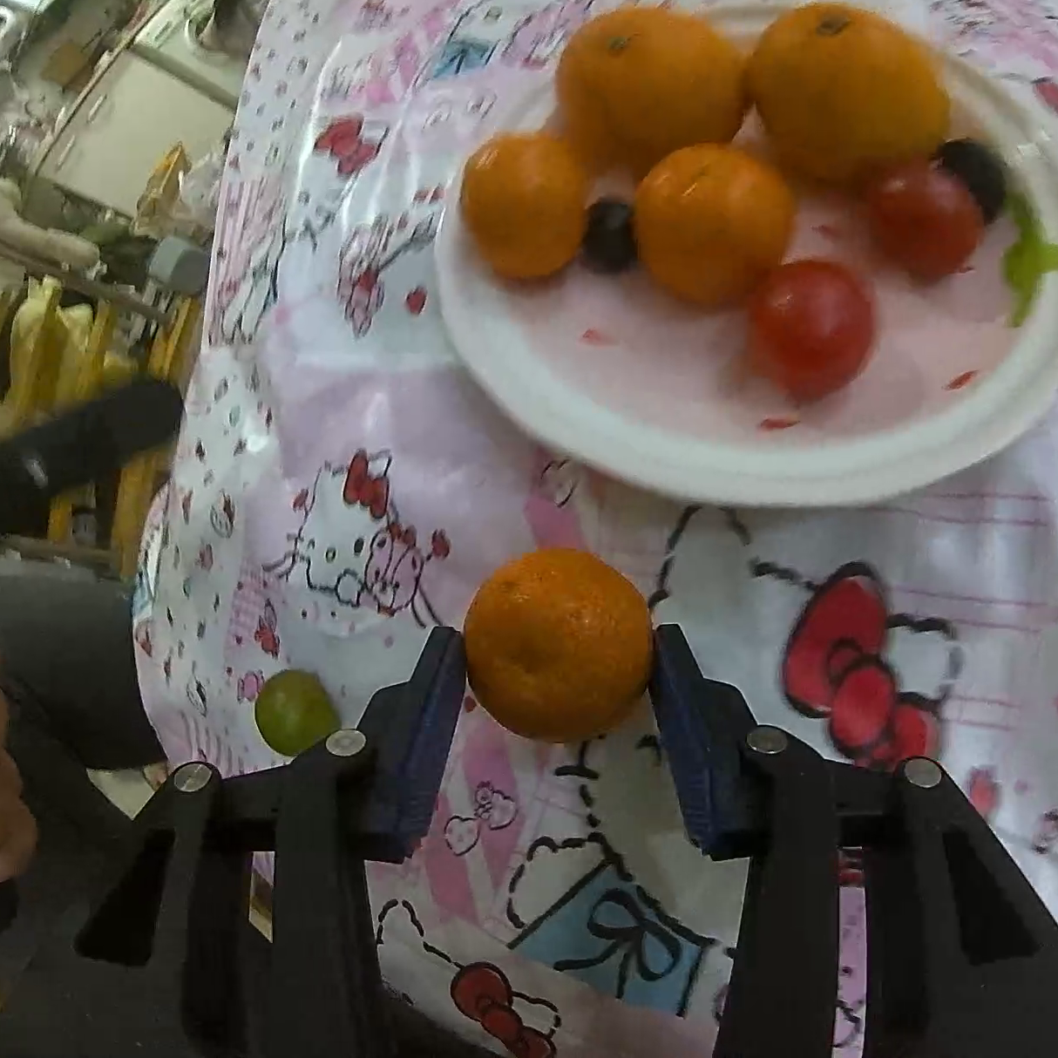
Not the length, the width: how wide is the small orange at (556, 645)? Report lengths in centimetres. Around 4.0 cm.
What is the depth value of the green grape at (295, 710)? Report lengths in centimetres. Around 15.3 cm.
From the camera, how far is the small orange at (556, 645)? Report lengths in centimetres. Around 10.5 cm.
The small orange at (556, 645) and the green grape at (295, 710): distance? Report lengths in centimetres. Around 10.6 cm.
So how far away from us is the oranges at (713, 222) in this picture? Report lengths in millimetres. Around 112 mm.
